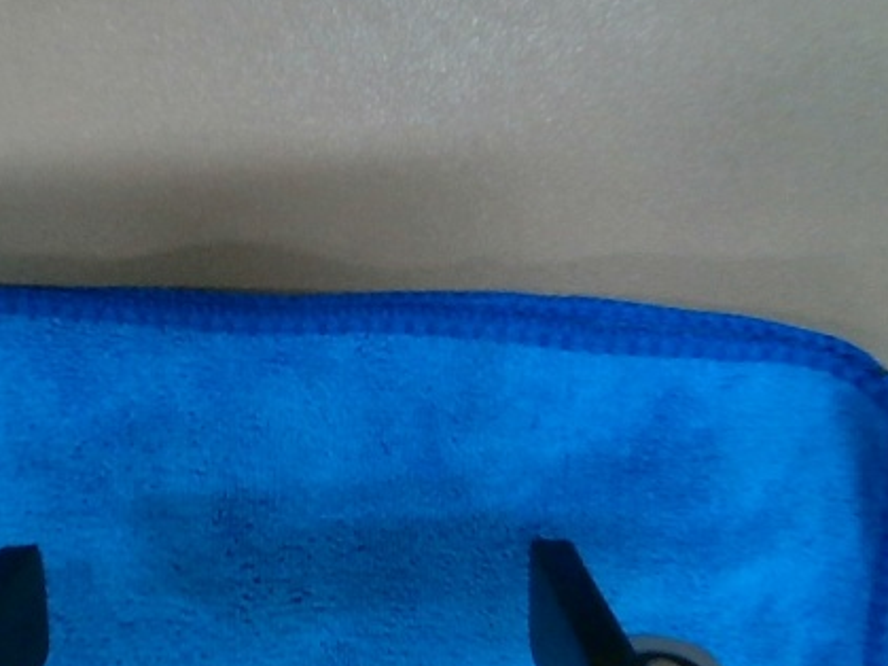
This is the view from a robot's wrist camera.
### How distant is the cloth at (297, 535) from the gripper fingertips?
Around 5 mm, I'd say.

